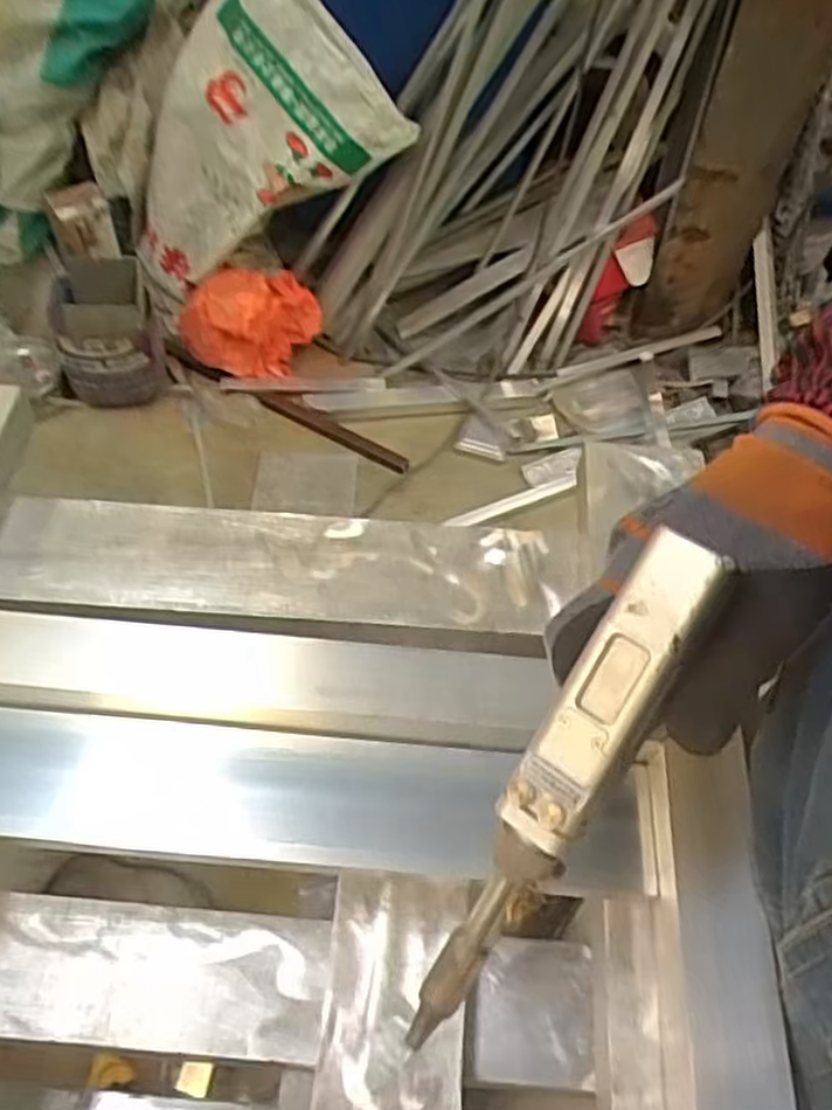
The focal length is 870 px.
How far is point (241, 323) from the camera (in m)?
1.69
